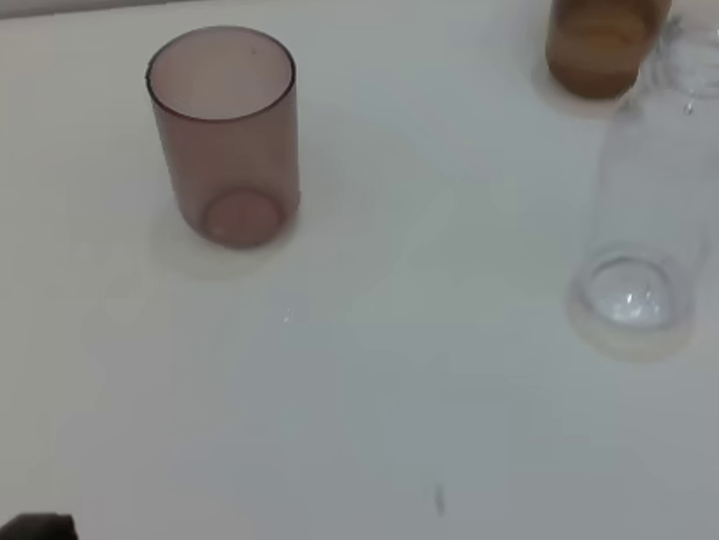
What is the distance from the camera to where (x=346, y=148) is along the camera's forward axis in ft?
1.96

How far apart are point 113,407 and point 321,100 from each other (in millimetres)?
233

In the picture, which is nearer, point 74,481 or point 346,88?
point 74,481

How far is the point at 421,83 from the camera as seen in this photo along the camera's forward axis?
635 mm

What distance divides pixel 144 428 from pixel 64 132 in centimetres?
21.1

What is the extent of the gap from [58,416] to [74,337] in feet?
0.14

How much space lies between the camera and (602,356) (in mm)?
496

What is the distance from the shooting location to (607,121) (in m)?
0.61

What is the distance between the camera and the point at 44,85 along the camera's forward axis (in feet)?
2.08

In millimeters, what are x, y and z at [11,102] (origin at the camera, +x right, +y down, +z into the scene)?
(-200, -96, 623)

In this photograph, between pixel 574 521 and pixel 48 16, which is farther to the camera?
pixel 48 16

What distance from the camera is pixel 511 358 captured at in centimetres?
49.5

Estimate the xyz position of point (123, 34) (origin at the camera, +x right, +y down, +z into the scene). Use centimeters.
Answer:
(-14.6, -14.6, 66.8)

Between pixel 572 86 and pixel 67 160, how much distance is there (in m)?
0.29

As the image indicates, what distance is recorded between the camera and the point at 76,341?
19.83 inches

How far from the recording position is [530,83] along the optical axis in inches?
25.01

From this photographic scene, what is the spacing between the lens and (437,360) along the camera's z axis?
19.48 inches

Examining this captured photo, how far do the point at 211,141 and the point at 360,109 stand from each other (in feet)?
0.54

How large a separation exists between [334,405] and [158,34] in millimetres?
303

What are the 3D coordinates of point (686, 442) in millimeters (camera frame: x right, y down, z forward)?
(143, 75, 464)
